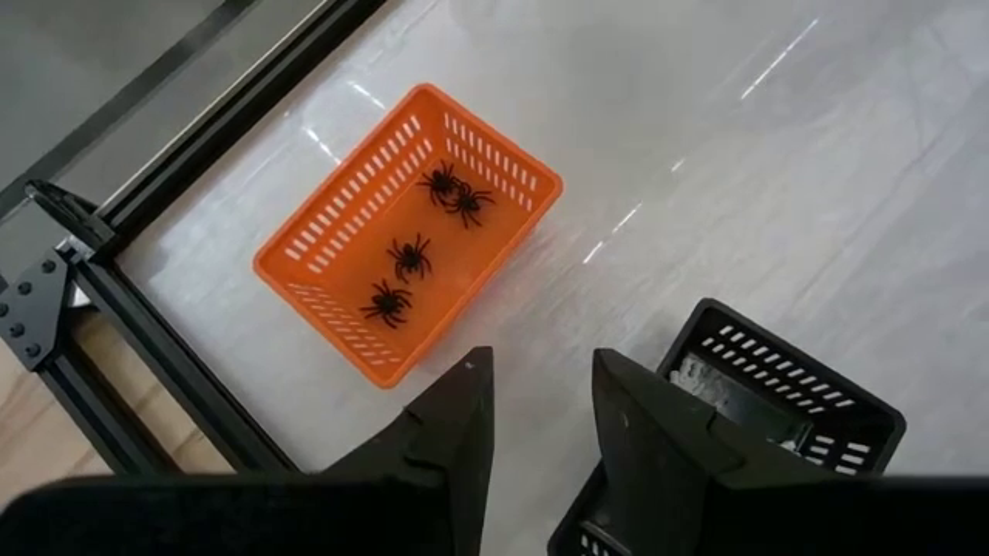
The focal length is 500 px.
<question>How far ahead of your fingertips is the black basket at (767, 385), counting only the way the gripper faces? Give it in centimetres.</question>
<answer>15.3 cm</answer>
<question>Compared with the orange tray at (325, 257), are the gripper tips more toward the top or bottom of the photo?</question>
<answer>bottom</answer>
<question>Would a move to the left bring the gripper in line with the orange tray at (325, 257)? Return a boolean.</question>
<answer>true</answer>
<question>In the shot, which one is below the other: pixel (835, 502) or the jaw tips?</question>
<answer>pixel (835, 502)</answer>
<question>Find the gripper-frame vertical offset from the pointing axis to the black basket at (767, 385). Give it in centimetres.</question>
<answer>down by 9.8 cm</answer>
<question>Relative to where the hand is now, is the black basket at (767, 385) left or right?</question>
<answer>right</answer>
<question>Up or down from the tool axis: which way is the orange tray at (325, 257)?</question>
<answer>down</answer>
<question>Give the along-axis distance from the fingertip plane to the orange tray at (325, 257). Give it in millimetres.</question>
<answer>213 mm</answer>
